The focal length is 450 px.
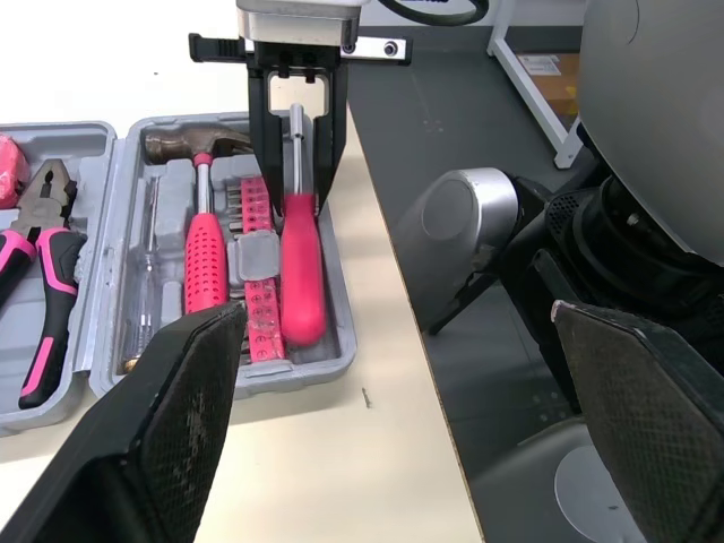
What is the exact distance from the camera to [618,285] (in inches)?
11.11

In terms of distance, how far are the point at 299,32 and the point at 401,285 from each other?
0.14 metres

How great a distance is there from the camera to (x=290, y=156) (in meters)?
0.28

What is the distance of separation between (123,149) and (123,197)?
43 mm

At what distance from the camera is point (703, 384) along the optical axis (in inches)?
2.46

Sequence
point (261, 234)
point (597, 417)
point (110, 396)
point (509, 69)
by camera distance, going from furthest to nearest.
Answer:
point (509, 69)
point (261, 234)
point (597, 417)
point (110, 396)

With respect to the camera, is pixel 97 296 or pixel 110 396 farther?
pixel 97 296

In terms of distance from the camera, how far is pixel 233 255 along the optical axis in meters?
0.24

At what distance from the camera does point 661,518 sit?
0.07 m

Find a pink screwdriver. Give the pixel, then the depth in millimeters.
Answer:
(300,265), 223 millimeters

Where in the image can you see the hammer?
(201,243)

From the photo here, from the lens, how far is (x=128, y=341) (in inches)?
8.24

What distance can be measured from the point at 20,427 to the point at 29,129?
7.70 inches

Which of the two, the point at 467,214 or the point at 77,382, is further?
the point at 467,214

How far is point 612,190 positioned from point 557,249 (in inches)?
2.19

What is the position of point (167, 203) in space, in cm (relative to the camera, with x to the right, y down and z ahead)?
(-11.4, -4.1, 25.6)

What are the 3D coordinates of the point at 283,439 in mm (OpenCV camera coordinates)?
(-37, 75, 201)

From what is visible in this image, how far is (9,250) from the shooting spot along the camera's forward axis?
226mm

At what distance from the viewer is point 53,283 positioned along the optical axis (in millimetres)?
219
